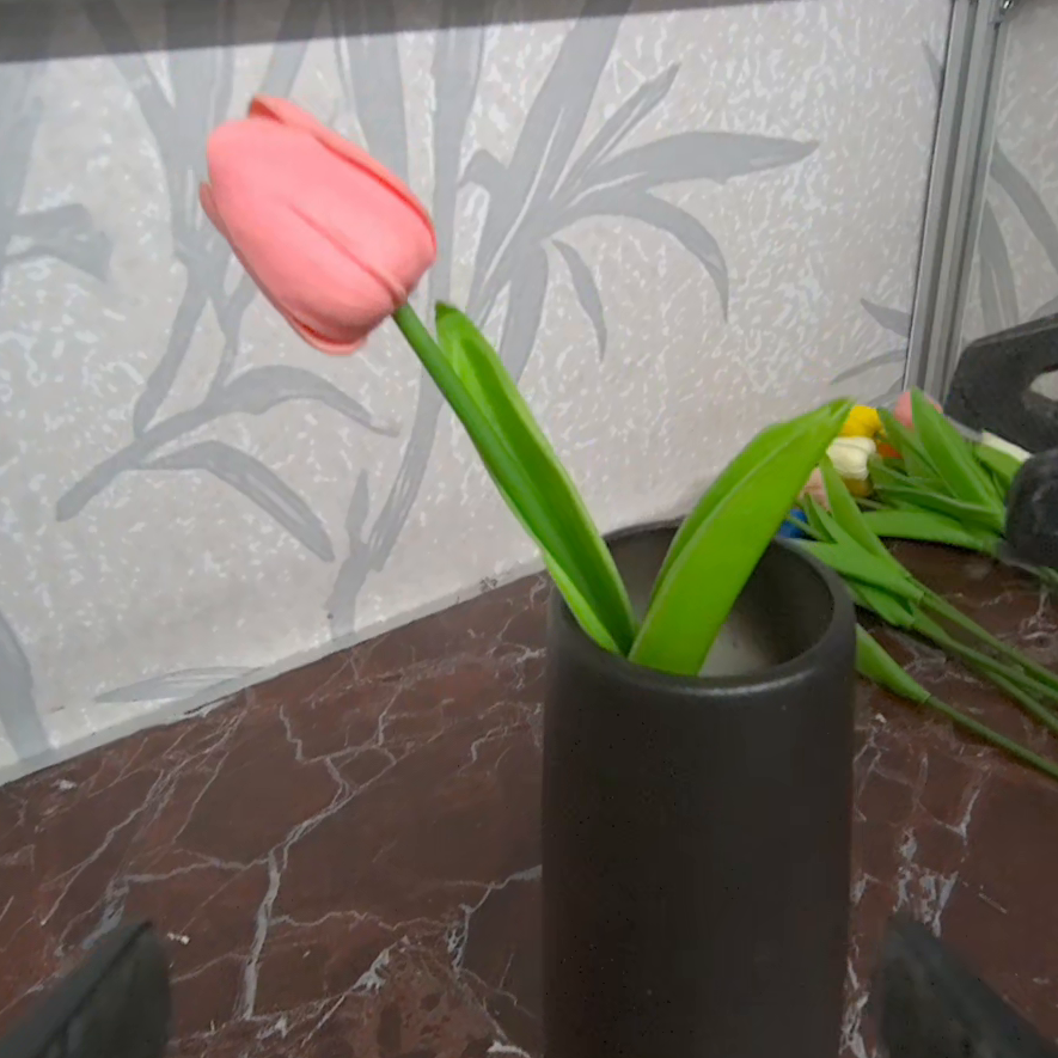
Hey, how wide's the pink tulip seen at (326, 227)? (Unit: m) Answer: around 0.032 m
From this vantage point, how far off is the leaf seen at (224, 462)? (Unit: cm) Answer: around 51.5 cm
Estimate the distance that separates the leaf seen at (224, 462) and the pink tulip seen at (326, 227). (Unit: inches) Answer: around 15.4 in
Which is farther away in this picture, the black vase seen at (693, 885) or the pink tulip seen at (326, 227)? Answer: the black vase
